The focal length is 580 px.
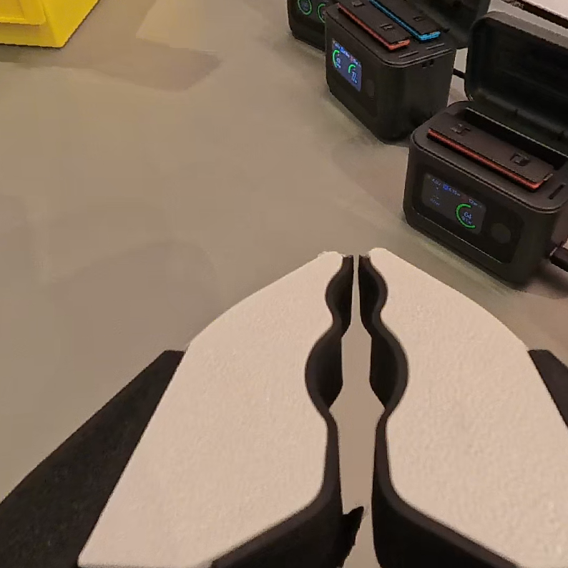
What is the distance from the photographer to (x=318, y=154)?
32.8 cm

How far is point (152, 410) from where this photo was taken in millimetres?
87

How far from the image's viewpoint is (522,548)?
0.062 m

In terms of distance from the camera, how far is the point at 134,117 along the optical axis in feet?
1.182

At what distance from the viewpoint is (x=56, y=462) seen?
0.080 m

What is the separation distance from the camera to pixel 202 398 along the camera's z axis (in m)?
0.088

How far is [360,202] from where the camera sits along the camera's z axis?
0.300m

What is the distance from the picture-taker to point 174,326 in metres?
0.259
